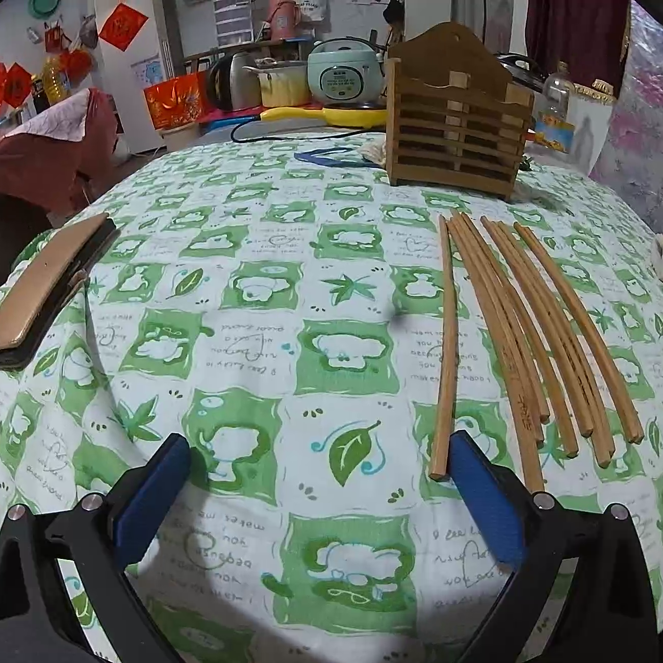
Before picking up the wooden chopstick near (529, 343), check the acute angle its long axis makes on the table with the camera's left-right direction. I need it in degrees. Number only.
79

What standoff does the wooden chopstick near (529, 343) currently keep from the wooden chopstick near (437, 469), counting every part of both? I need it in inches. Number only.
0.4

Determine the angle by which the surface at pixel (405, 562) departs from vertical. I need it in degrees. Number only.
90

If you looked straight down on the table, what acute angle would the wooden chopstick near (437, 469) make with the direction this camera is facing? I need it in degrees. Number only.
12

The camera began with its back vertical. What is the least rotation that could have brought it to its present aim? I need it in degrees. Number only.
47

